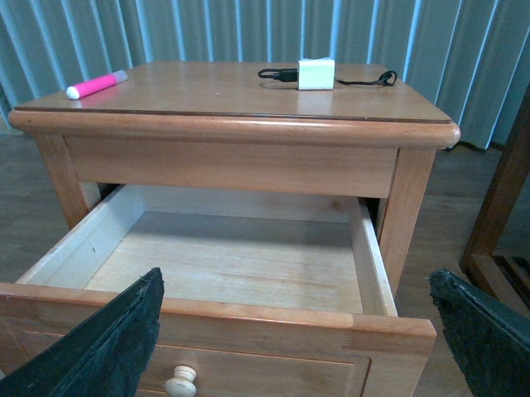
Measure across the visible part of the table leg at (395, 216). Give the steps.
Real size ≈ 4.0 cm
Endpoints: (384, 213), (415, 222)
Apparent size = √((415 - 384)² + (222 - 213)²) = 32 px
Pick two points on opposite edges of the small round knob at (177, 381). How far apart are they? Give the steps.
Real size ≈ 2.1 cm
Endpoints: (167, 381), (193, 381)
Apparent size = 193 - 167 = 26 px
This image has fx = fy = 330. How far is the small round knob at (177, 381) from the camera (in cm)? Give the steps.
Distance from the camera = focal length · real size / apparent size = 330 · 2.1 / 26 = 26.7 cm
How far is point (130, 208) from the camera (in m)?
0.512
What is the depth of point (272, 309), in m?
0.243
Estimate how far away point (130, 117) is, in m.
0.353
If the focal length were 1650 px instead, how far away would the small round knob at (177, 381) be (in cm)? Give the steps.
Distance from the camera = focal length · real size / apparent size = 1650 · 2.1 / 26 = 133.3 cm
